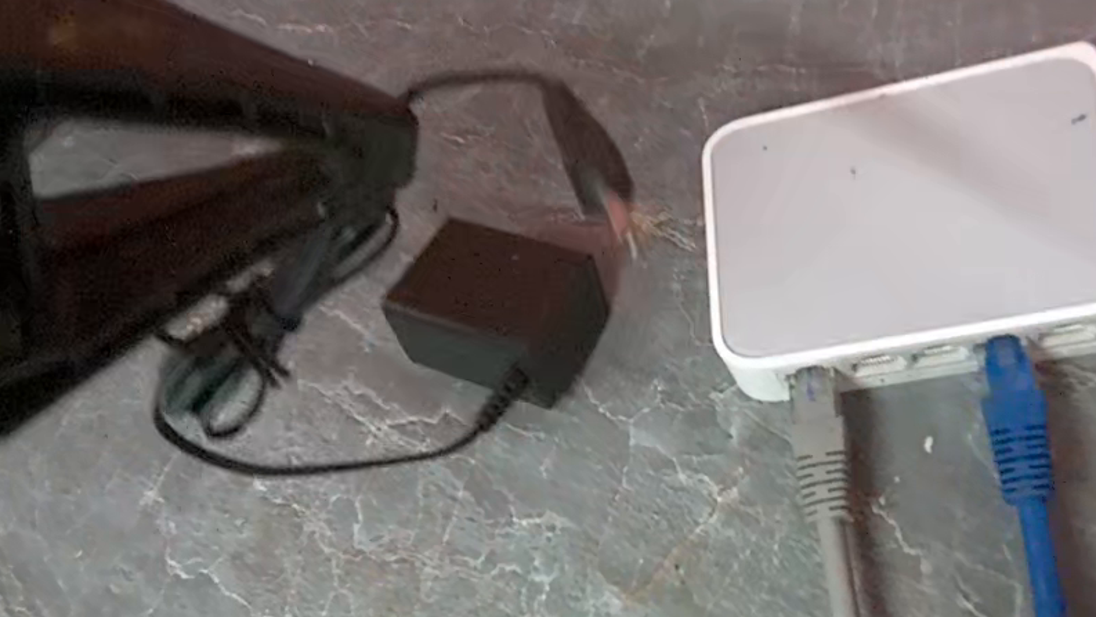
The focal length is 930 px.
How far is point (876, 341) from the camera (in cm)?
21.9
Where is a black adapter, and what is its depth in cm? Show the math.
Location: (496, 310)
Edges: (401, 277), (597, 340)
Size in the image = √((597 − 401)² + (340 − 277)²) = 206 px
Actual size ≈ 5.6 cm
Depth = focal length × actual size ÷ size in the image = 930 × 5.6 ÷ 206 = 25.3 cm
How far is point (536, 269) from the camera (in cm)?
25.3
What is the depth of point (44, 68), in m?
0.117
